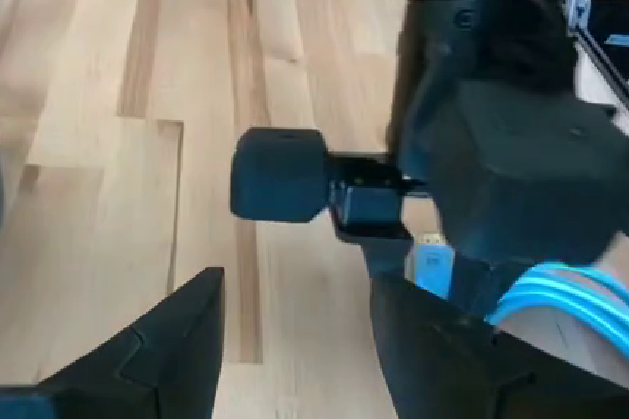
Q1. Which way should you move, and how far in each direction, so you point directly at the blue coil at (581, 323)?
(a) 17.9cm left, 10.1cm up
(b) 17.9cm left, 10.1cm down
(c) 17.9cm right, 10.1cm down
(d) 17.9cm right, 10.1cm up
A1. (c) 17.9cm right, 10.1cm down

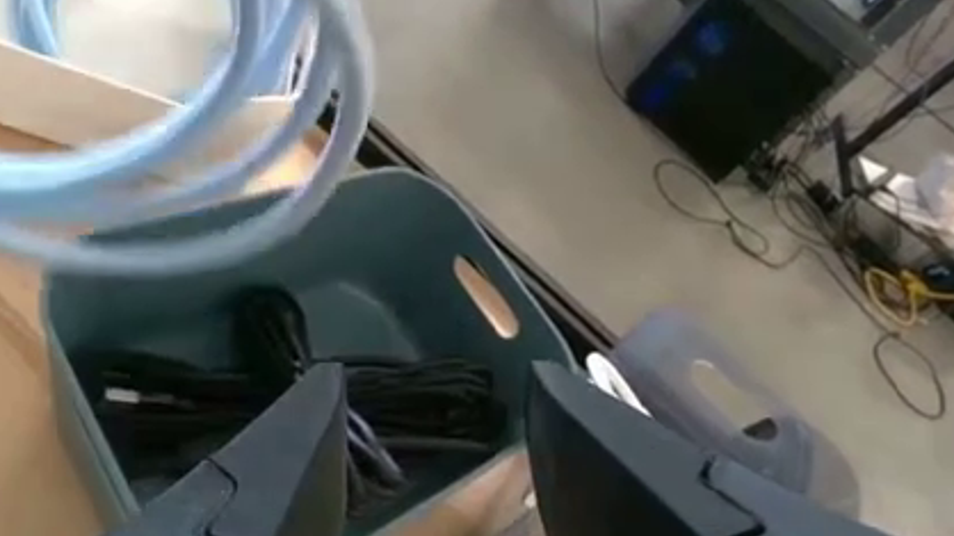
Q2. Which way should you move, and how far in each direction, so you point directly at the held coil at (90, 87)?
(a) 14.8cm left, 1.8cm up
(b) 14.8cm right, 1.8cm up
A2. (a) 14.8cm left, 1.8cm up

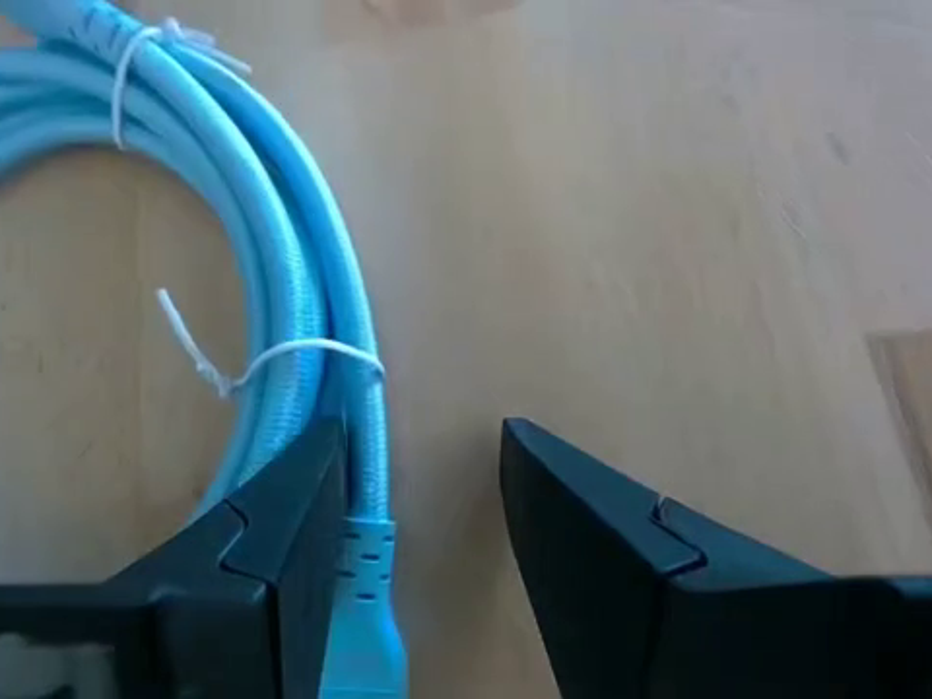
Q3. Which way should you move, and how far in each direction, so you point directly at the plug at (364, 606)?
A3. 1.2cm left, 1.4cm down.

